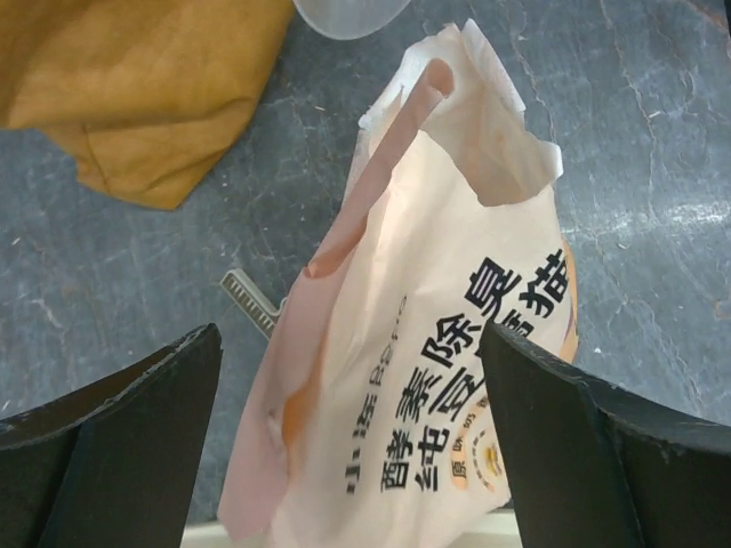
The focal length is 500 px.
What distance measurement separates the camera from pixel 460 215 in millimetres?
174

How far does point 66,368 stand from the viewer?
1.403ft

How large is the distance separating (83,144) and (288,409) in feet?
1.092

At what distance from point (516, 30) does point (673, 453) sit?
16.31 inches

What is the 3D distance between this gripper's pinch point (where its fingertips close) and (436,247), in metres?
0.045

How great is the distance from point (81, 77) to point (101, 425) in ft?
0.865

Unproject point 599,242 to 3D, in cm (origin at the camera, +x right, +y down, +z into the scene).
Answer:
(17.6, -2.4, 37.4)

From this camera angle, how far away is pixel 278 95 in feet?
1.400

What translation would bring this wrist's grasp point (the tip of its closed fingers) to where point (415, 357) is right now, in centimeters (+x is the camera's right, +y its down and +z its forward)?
(2.3, 1.3, 3.7)

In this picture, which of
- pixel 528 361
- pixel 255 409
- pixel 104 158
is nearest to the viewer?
pixel 528 361

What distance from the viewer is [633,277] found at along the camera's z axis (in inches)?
14.47

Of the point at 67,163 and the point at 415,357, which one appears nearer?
the point at 415,357

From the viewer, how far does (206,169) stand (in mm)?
415

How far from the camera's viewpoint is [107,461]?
0.264ft

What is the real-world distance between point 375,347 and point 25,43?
228 mm

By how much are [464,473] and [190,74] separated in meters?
0.281

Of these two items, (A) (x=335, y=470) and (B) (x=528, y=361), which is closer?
(B) (x=528, y=361)

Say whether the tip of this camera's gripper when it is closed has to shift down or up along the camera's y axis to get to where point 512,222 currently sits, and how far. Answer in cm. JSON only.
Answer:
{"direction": "up", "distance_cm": 3.9}

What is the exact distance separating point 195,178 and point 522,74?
282 mm

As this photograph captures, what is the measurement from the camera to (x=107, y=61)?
0.276 meters

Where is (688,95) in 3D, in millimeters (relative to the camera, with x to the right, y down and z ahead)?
(245, -136, 376)

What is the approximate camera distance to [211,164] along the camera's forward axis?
0.414m

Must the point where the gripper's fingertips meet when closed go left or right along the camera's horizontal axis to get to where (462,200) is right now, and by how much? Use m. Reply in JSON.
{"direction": "right", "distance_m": 0.038}

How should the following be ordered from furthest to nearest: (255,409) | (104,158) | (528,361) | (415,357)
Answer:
(104,158) > (415,357) > (255,409) > (528,361)

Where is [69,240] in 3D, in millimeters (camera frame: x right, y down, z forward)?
(-270, -31, 441)

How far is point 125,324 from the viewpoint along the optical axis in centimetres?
42.4
